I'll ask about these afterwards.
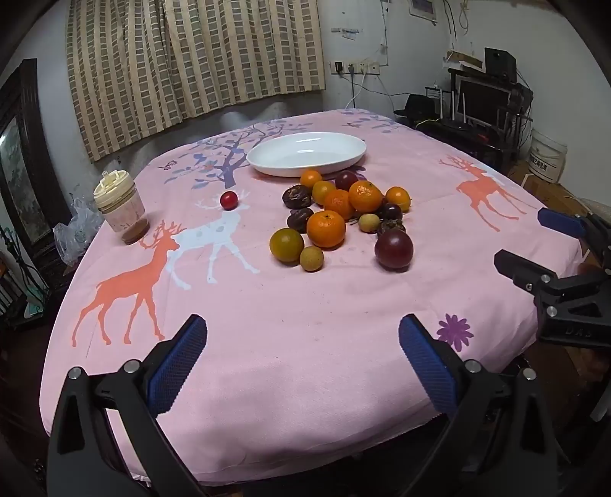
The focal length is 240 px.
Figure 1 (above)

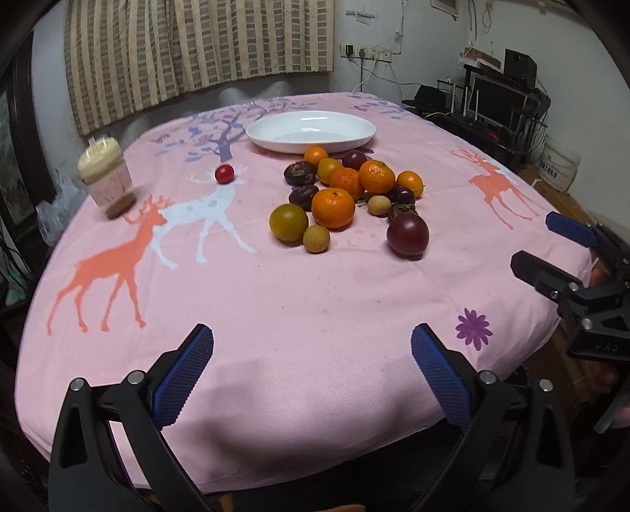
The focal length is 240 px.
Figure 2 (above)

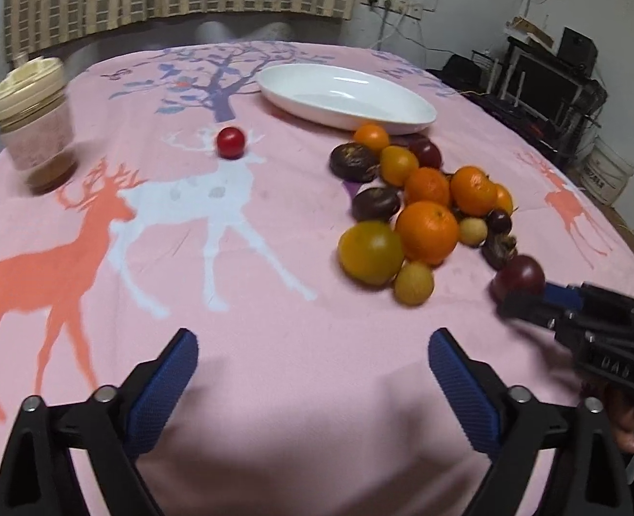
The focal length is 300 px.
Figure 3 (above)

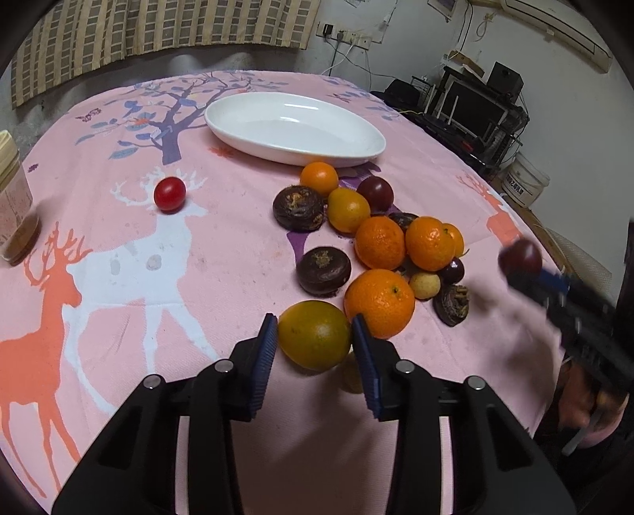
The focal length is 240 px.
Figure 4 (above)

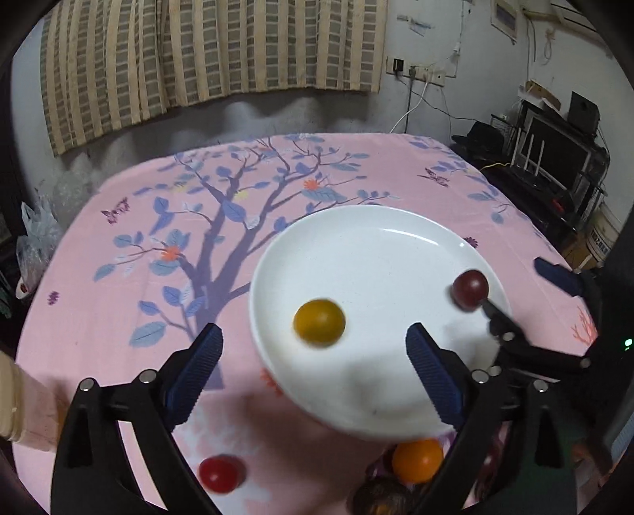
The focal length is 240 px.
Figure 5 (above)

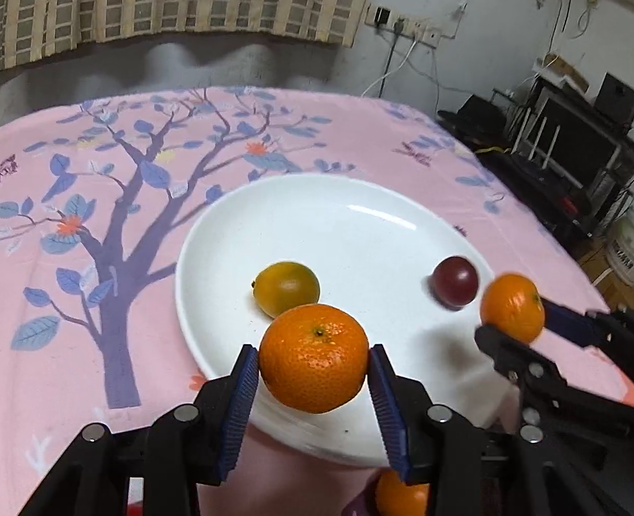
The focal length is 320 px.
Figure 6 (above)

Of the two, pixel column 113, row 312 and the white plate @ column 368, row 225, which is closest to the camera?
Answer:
For pixel column 113, row 312 versus the white plate @ column 368, row 225, closer to the camera is pixel column 113, row 312.
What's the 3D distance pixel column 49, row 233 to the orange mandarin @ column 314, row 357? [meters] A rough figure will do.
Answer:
The orange mandarin @ column 314, row 357 lies at a distance from pixel column 49, row 233 of about 0.26 m.
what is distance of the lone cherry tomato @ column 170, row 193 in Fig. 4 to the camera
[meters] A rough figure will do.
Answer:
The estimated depth of the lone cherry tomato @ column 170, row 193 in Fig. 4 from the camera is 0.17 m.
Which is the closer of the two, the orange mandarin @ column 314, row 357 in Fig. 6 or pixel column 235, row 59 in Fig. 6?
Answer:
For the orange mandarin @ column 314, row 357 in Fig. 6 versus pixel column 235, row 59 in Fig. 6, closer to the camera is the orange mandarin @ column 314, row 357 in Fig. 6.
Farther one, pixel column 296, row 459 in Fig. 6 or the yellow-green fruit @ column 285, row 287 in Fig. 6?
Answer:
Measured from the camera, the farther of pixel column 296, row 459 in Fig. 6 and the yellow-green fruit @ column 285, row 287 in Fig. 6 is the yellow-green fruit @ column 285, row 287 in Fig. 6.
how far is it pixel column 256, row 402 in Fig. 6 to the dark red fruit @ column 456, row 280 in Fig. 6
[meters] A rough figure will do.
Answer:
Measured in 3D, the distance from pixel column 256, row 402 in Fig. 6 to the dark red fruit @ column 456, row 280 in Fig. 6 is 0.17 m.
